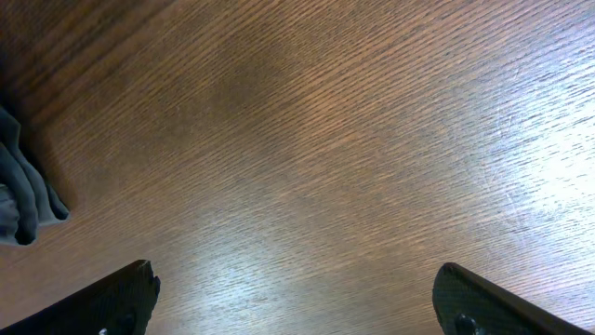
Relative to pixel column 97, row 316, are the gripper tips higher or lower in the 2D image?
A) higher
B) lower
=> A) higher
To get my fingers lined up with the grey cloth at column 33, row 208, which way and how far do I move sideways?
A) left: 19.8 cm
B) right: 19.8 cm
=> A) left: 19.8 cm
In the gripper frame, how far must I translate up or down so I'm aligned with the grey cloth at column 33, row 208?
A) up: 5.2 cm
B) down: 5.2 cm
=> B) down: 5.2 cm
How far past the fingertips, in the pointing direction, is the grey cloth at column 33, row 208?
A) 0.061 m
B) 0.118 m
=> B) 0.118 m
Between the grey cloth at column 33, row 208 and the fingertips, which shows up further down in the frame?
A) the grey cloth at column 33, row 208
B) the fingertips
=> B) the fingertips
